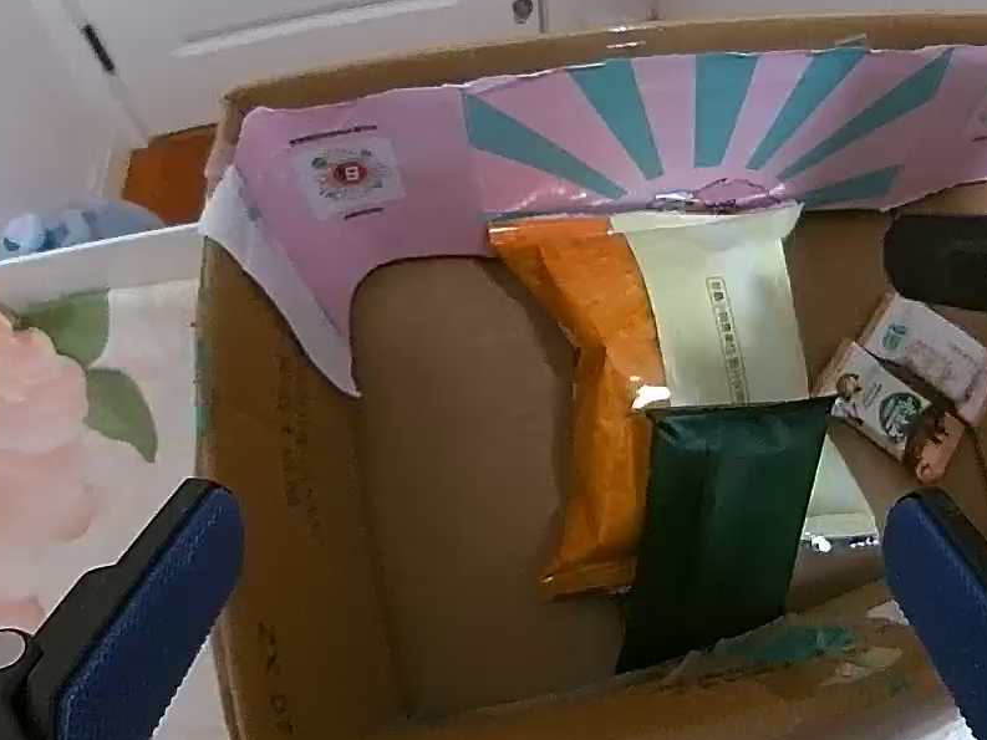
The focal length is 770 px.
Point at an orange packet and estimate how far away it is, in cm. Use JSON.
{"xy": [599, 407], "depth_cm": 20.7}
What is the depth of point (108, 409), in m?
0.257
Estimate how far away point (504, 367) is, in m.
0.252
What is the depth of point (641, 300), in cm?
21.2
